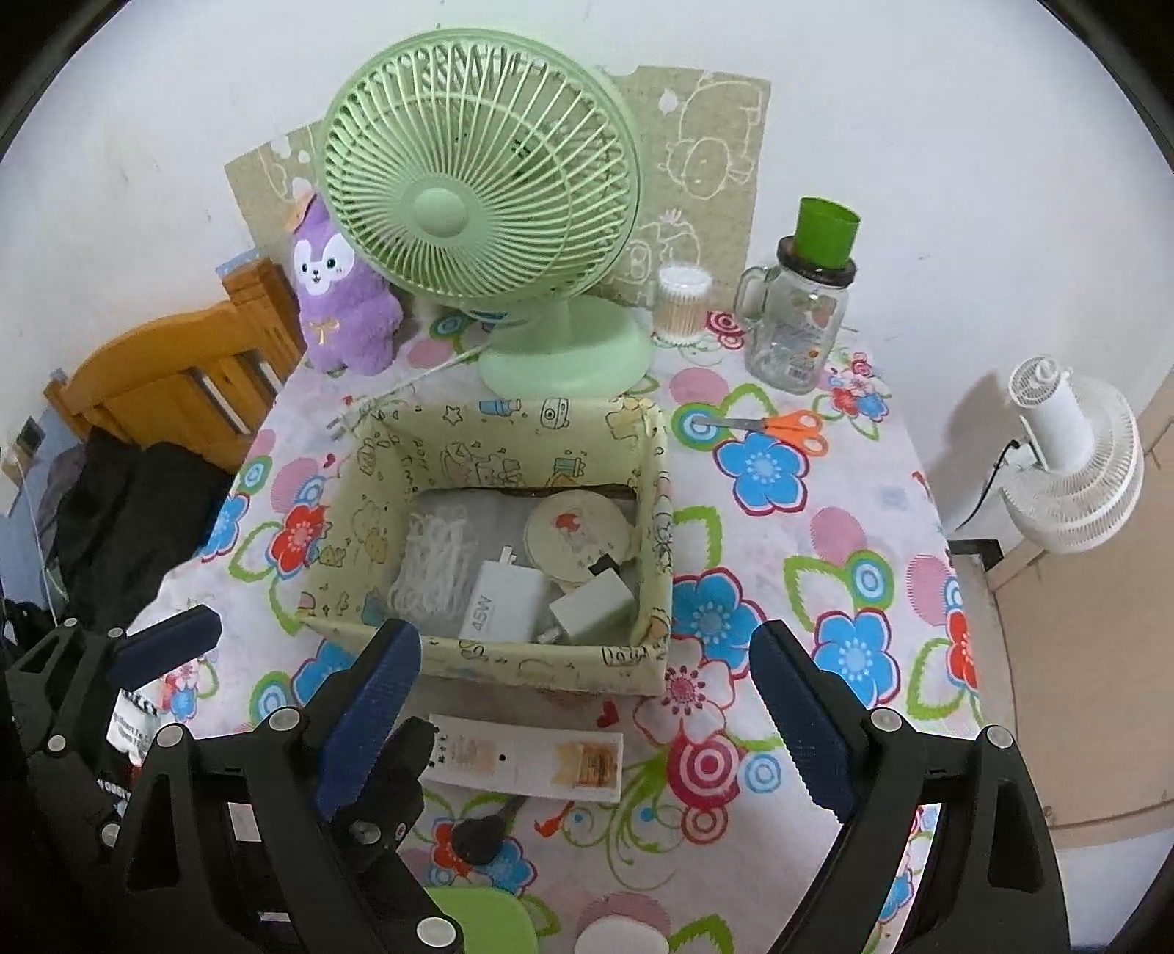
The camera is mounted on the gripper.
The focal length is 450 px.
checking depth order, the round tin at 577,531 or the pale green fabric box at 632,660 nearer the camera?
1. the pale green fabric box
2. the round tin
1. the pale green fabric box
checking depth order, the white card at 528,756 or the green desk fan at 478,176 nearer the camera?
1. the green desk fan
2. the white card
1. the green desk fan
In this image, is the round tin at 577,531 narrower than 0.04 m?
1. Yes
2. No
2. No
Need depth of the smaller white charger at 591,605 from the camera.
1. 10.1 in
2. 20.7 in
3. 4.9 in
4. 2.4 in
1. 10.1 in
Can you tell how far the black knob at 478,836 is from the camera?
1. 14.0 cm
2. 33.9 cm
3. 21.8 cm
3. 21.8 cm
